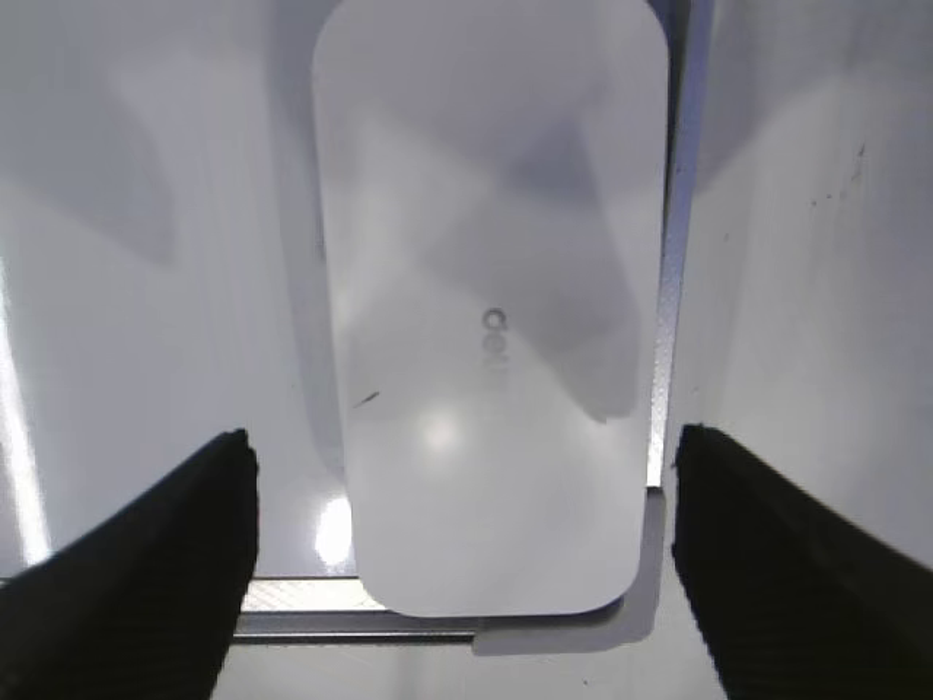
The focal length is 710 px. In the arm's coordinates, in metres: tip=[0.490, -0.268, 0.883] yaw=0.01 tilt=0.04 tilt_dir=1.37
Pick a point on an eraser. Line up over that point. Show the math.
Eraser: at (489, 306)
Spot straight below the gripper: (459, 398)
Offset right in the picture ≈ 0.005 m
Offset up in the picture ≈ 0.020 m
Picture right, in the arm's axes = (cos(yaw), sin(yaw)) = (cos(0.01), sin(0.01)) = (1.000, 0.010)
Picture up, in the arm's axes = (-sin(yaw), cos(yaw)) = (-0.010, 1.000)
Move = offset right × picture right + offset up × picture up = 0.005 × (1.000, 0.010) + 0.020 × (-0.010, 1.000) = (0.005, 0.020) m
Target = tip + move = (0.490, -0.268) + (0.005, 0.020) = (0.495, -0.248) m
Distance to move = √(0.005² + 0.020²) = 0.021 m
Lined up already (within 0.02 m)? 0.021 ≥ 0.02, so no
